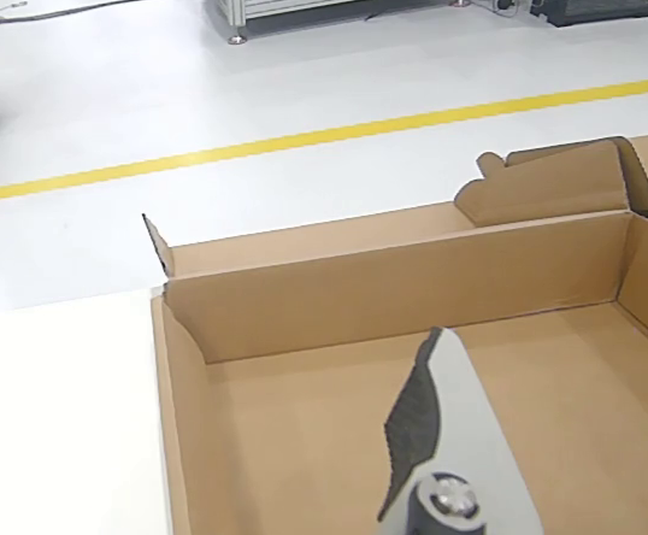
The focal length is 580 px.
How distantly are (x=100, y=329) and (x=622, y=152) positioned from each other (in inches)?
15.34

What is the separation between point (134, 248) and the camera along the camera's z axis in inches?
64.56

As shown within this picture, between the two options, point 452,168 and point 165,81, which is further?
point 165,81

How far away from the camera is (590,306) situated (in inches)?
18.23

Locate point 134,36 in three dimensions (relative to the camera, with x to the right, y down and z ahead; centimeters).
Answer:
(-99.9, -127.9, 307.9)

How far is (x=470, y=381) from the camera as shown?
0.12 m

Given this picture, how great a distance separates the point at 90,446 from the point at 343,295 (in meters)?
0.20

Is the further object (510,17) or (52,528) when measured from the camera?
(510,17)

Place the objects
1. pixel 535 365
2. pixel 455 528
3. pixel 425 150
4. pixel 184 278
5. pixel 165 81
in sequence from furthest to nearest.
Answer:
pixel 165 81
pixel 425 150
pixel 535 365
pixel 184 278
pixel 455 528

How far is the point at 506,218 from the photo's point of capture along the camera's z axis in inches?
23.09

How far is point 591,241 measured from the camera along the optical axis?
0.44m

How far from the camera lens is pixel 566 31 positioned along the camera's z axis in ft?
9.43

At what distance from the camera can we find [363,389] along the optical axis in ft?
1.28

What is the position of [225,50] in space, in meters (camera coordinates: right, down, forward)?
(-0.459, -1.059, 2.854)

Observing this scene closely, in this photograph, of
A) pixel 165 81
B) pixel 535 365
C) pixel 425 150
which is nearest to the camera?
pixel 535 365

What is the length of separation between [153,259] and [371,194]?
69.1cm

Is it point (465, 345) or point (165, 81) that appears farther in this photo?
point (165, 81)

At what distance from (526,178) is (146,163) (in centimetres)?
169.5

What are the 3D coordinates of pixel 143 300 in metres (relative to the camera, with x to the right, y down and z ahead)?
(-0.146, 0.027, 0.469)

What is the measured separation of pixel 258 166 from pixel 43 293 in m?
0.86

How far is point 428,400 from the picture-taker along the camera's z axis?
4.38 inches

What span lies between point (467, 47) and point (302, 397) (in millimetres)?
2656

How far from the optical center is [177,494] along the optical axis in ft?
0.81
